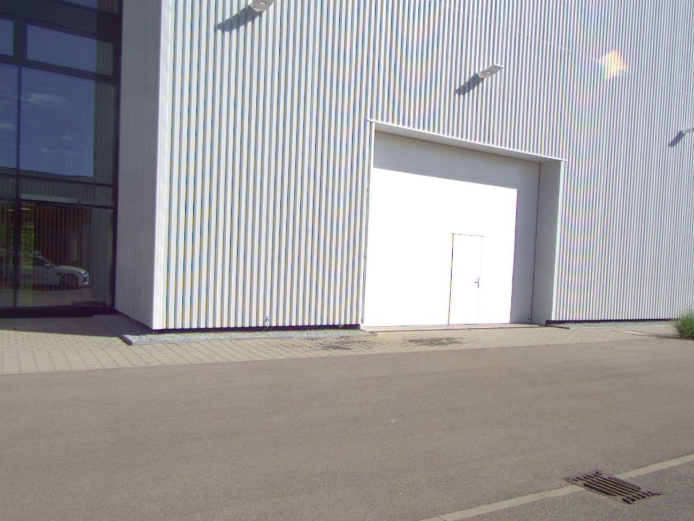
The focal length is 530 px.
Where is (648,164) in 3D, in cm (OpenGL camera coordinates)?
(940, 288, -1794)

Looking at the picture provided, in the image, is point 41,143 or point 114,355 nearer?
point 114,355

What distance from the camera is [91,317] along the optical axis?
1110cm

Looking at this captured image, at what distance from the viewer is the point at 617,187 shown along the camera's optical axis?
17039 mm

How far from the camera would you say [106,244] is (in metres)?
12.1

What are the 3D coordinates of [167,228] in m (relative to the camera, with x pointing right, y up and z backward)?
(-3.21, 0.55, -9.11)

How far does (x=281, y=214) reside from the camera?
34.1ft

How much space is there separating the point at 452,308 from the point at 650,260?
811cm

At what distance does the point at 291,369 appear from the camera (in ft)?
23.7

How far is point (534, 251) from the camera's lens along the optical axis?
1569cm

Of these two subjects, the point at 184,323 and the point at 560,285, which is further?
the point at 560,285

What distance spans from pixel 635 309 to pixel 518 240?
17.1ft

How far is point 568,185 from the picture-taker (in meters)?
15.6

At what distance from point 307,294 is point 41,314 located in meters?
6.13

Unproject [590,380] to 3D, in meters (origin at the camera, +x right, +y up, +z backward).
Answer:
(3.50, -1.68, -8.05)

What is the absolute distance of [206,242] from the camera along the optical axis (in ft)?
31.3

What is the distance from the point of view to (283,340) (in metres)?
9.29

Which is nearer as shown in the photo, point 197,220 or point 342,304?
point 197,220

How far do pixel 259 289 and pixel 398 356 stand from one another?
10.1ft

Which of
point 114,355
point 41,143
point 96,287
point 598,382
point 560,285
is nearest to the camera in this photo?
point 114,355

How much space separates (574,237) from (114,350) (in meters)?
13.1

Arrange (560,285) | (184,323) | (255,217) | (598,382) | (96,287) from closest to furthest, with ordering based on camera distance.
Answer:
(598,382) → (184,323) → (255,217) → (96,287) → (560,285)

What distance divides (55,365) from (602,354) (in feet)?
31.2
